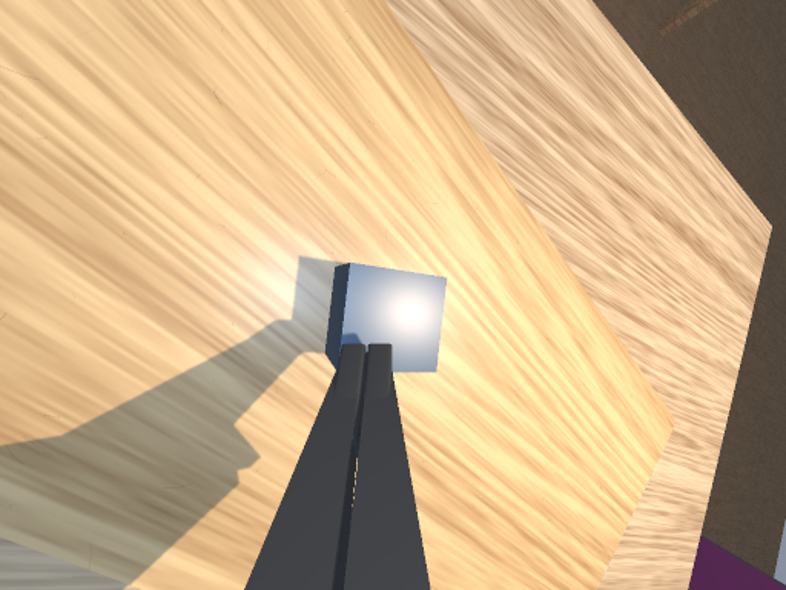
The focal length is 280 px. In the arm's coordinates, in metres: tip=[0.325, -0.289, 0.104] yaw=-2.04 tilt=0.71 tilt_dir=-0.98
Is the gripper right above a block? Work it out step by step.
Block: at (387, 314)
Spot straight below the gripper: (360, 349)
Gap right in the image ≈ 0.010 m
Gap up in the image ≈ 0.013 m
Image right, in the arm's axes = (cos(yaw), sin(yaw)) = (cos(-2.04), sin(-2.04)) = (-0.452, -0.892)
Image up, in the arm's axes = (-sin(yaw), cos(yaw)) = (0.892, -0.452)
Move = gap right × image right + gap up × image up = 0.010 × (-0.452, -0.892) + 0.013 × (0.892, -0.452) = (0.007, -0.015) m
Target = tip + move = (0.325, -0.289) + (0.007, -0.015) = (0.332, -0.304) m
Distance to move = √(0.007² + (-0.015)²) = 0.017 m
Lined up (within 0.02 m)? 0.017 < 0.02, so yes
